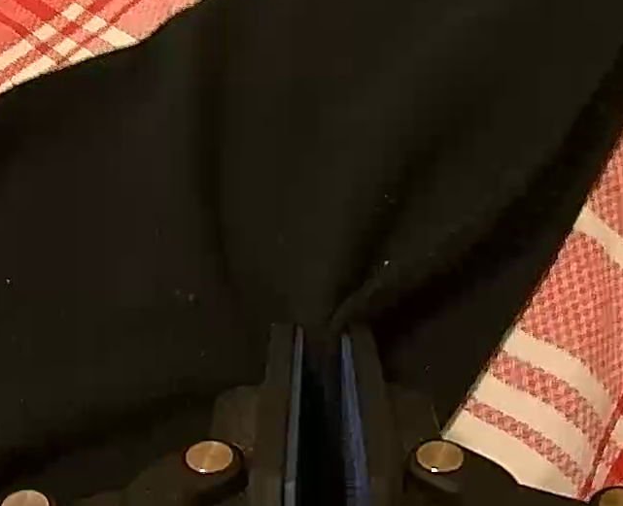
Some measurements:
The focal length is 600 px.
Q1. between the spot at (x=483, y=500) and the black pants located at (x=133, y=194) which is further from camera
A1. black pants located at (x=133, y=194)

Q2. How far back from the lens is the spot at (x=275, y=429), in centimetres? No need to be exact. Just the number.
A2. 9

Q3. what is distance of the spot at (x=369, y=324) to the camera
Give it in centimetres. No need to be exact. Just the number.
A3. 13

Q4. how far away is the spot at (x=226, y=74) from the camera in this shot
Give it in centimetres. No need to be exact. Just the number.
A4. 16

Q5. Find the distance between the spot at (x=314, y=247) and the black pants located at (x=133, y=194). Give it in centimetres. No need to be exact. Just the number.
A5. 5

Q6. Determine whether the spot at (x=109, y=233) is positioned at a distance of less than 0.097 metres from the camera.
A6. No

